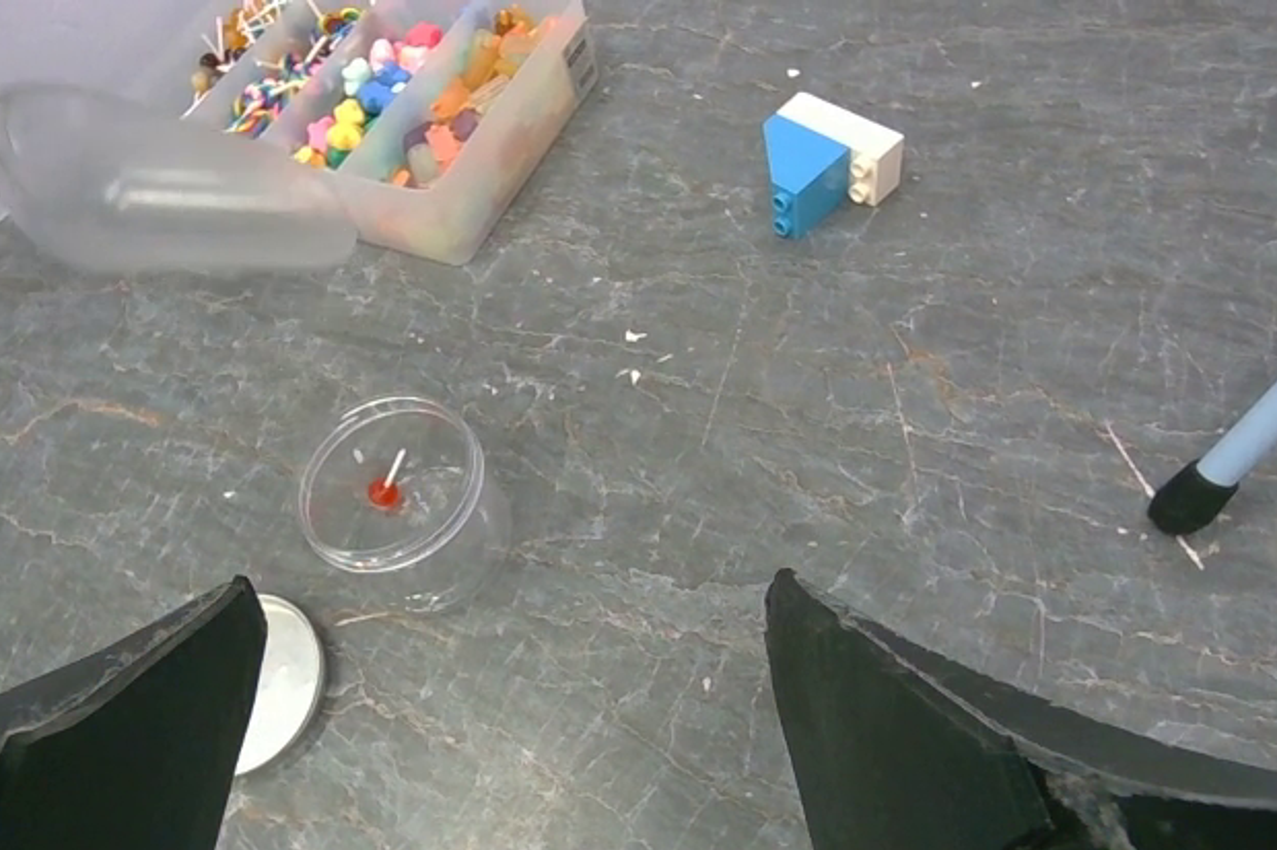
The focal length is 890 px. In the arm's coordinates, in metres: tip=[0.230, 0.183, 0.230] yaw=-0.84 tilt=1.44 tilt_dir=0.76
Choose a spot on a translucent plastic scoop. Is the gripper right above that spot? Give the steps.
Translucent plastic scoop: at (167, 182)
Where the gripper would land: (670, 839)
Offset right in the picture ≈ -0.121 m
Offset up in the picture ≈ 0.172 m
Picture right, in the arm's axes = (cos(yaw), sin(yaw)) = (cos(-0.84), sin(-0.84)) = (0.667, -0.745)
Picture up, in the arm's axes = (-sin(yaw), cos(yaw)) = (0.745, 0.667)
Move = offset right × picture right + offset up × picture up = -0.121 × (0.667, -0.745) + 0.172 × (0.745, 0.667) = (0.047, 0.205) m
Target = tip + move = (0.230, 0.183) + (0.047, 0.205) = (0.277, 0.388) m
Distance to move = √(0.047² + 0.205²) = 0.210 m
Lined up (within 0.02 m)? 0.210 ≥ 0.02, so no
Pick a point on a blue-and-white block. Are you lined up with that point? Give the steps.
Blue-and-white block: at (826, 161)
Where the gripper would land: (670, 839)
Offset right in the picture ≈ 0.108 m
Offset up in the picture ≈ 0.300 m
Picture right, in the arm's axes = (cos(yaw), sin(yaw)) = (cos(-0.84), sin(-0.84)) = (0.667, -0.745)
Picture up, in the arm's axes = (-sin(yaw), cos(yaw)) = (0.745, 0.667)
Move = offset right × picture right + offset up × picture up = 0.108 × (0.667, -0.745) + 0.300 × (0.745, 0.667) = (0.296, 0.120) m
Target = tip + move = (0.230, 0.183) + (0.296, 0.120) = (0.526, 0.303) m
Distance to move = √(0.296² + 0.120²) = 0.319 m
Lined up (within 0.02 m)? 0.319 ≥ 0.02, so no
